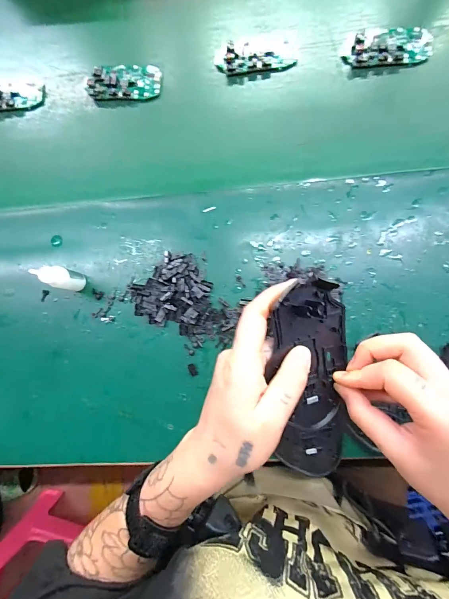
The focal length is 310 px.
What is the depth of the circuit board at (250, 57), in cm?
37.7
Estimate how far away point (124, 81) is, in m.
0.386
